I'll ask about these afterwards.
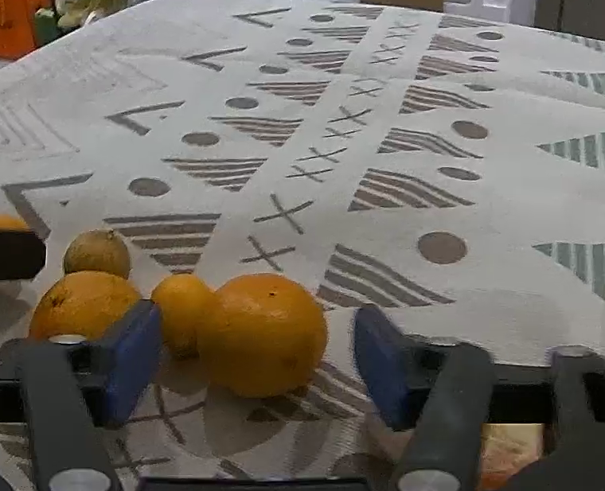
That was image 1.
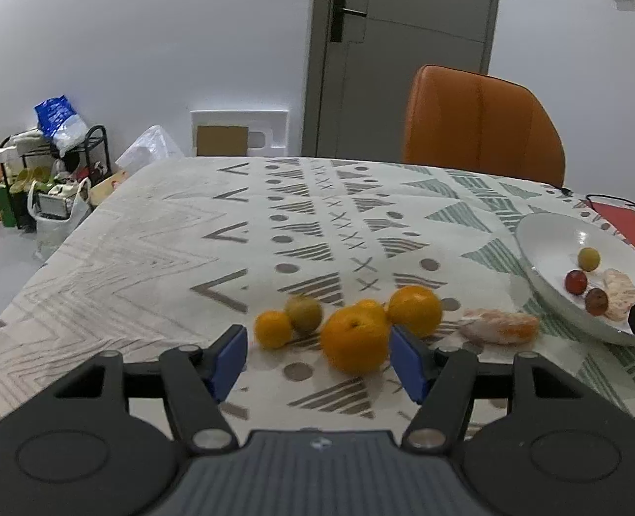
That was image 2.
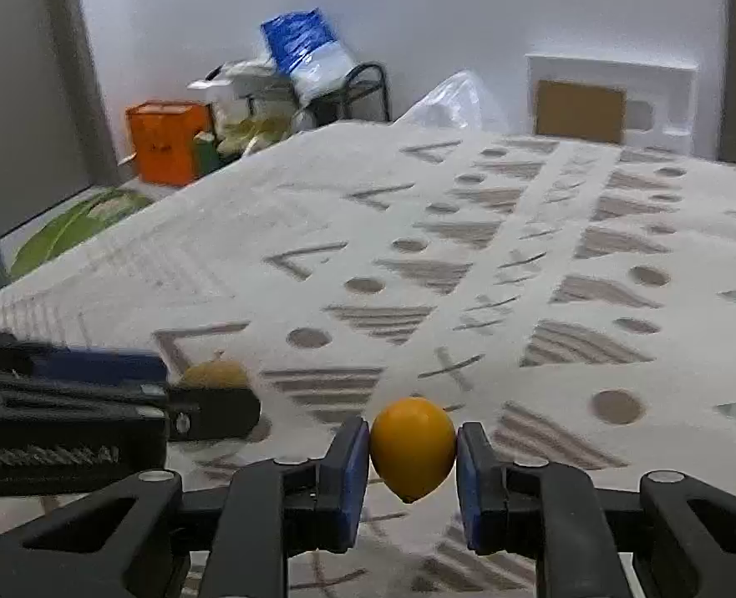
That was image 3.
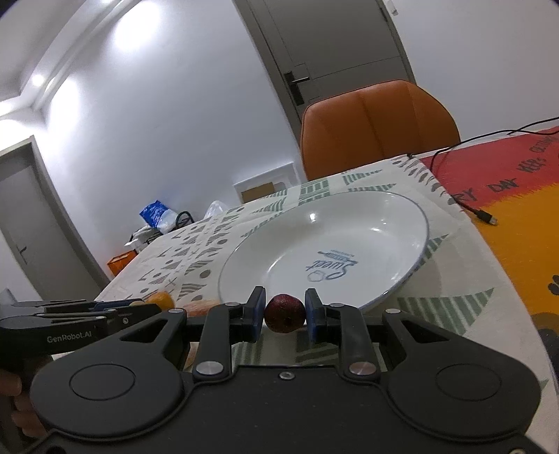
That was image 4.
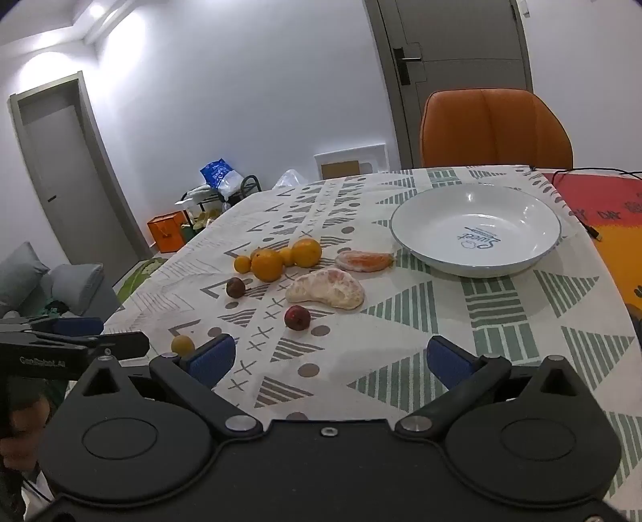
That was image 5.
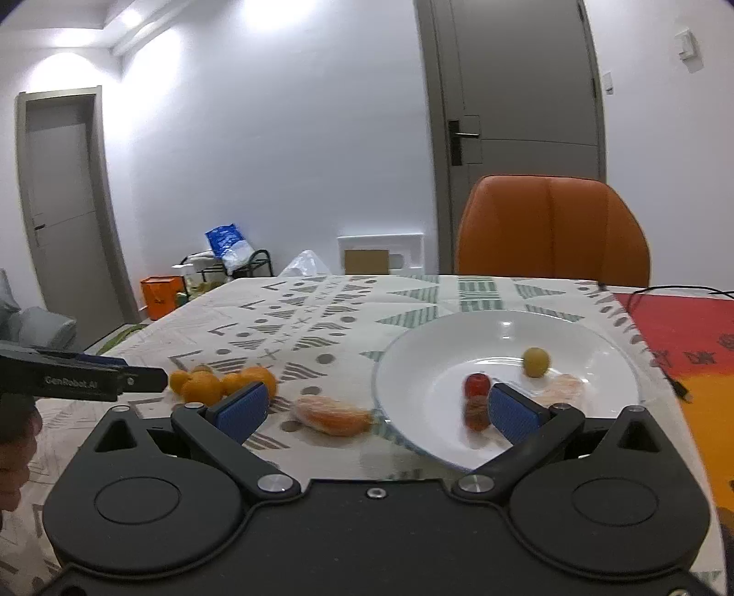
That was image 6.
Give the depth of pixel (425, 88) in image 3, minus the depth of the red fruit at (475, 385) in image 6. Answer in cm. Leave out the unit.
153.9

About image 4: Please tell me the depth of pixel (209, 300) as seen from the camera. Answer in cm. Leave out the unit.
28.6

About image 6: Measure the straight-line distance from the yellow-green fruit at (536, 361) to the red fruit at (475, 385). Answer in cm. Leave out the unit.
6.3

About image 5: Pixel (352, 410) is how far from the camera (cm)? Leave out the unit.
20.2

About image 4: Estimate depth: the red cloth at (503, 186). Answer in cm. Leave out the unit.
25.2

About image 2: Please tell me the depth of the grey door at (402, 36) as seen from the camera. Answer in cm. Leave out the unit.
141.3

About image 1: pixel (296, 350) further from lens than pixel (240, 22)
nope

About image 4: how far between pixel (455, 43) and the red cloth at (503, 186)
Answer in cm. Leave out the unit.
93.8

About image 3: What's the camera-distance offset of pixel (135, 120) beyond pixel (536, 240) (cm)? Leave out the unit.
209.5

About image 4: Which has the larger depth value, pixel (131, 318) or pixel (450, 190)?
pixel (450, 190)

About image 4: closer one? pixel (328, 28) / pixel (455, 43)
pixel (455, 43)

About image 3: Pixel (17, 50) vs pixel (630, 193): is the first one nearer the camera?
nope

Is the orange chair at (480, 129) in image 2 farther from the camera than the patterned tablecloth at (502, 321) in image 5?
yep

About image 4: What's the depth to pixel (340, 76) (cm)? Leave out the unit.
139.8

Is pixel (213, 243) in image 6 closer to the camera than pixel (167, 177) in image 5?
yep

